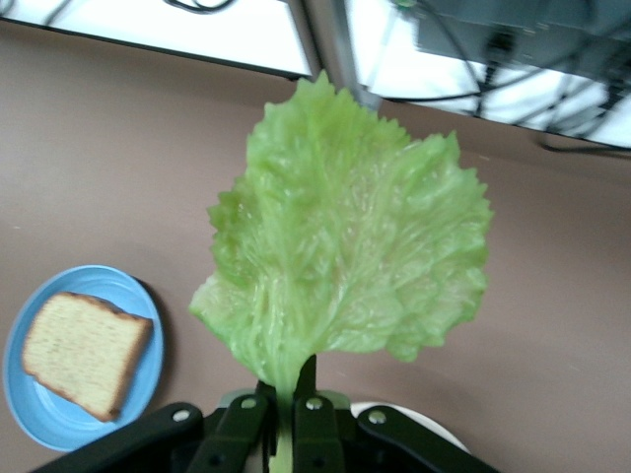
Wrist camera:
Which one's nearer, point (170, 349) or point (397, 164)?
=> point (397, 164)
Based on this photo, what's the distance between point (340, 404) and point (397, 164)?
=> 8.5 centimeters
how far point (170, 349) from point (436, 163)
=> 38.3 centimeters
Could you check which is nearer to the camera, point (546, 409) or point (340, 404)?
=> point (340, 404)
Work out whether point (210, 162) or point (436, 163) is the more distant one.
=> point (210, 162)
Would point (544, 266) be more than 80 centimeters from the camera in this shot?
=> no
